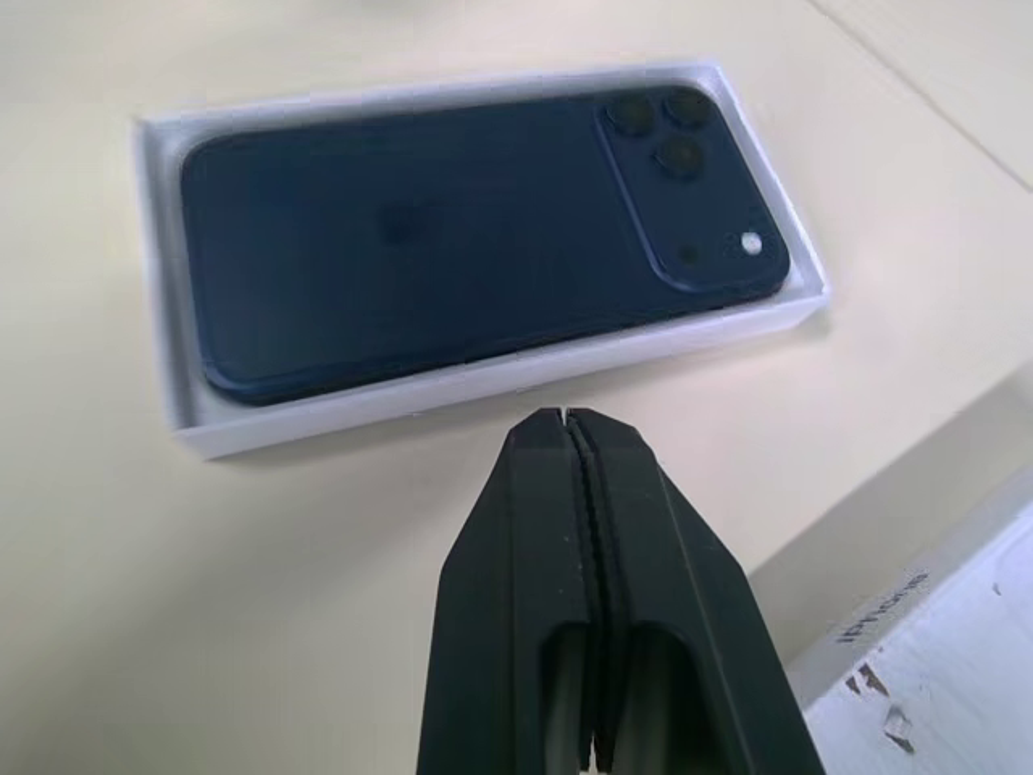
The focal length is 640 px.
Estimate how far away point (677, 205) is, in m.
0.173
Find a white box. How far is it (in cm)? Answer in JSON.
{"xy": [217, 427], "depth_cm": 13.5}
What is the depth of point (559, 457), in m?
0.076
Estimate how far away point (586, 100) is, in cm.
18.0
